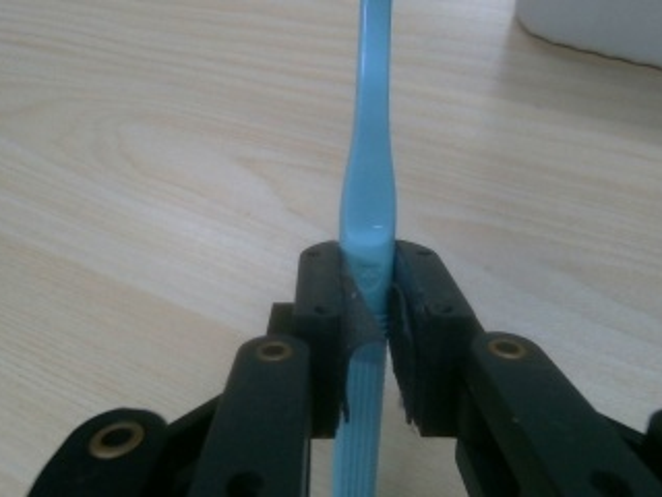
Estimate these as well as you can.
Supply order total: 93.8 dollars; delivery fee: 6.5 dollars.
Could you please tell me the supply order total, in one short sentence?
The supply order total is 93.8 dollars.
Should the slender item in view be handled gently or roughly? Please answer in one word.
Gently
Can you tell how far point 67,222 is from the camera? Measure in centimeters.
20.6
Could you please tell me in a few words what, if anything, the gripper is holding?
A light blue toothbrush-like handle
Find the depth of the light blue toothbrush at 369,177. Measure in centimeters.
9.1
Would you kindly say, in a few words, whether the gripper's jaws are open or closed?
Mostly closed, around an object
